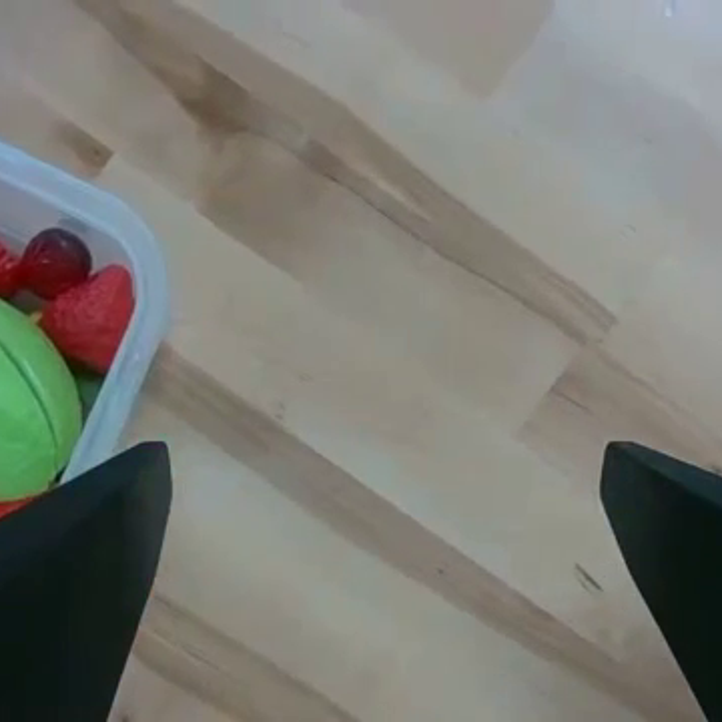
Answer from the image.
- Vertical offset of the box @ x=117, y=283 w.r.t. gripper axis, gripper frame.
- up 5mm
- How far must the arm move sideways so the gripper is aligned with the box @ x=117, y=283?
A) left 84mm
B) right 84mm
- A)
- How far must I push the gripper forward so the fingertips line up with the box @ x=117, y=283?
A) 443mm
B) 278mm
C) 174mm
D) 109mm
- D)
